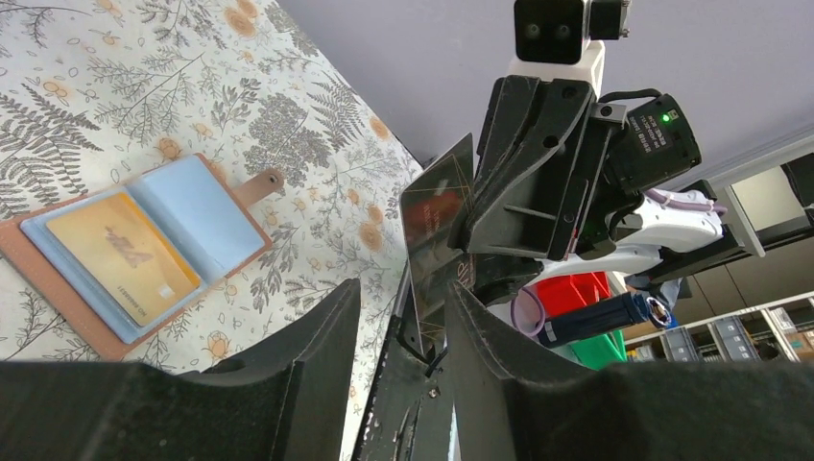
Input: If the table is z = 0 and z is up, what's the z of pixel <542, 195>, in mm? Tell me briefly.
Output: Its height is 248 mm.
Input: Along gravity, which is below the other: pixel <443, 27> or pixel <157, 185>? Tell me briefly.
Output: Pixel <157, 185> is lower.
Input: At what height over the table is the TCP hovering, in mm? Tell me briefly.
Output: The drop is 217 mm.
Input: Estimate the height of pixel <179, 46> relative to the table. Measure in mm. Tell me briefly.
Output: Its height is 0 mm.
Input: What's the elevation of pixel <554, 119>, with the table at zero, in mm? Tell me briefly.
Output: Its height is 274 mm.
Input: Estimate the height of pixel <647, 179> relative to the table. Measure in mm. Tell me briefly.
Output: It's 296 mm up.
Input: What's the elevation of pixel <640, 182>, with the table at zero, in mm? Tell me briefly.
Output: It's 292 mm up.
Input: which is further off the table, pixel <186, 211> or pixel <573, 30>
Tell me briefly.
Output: Pixel <573, 30> is higher.
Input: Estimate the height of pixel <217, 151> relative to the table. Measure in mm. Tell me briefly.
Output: It's 0 mm up.
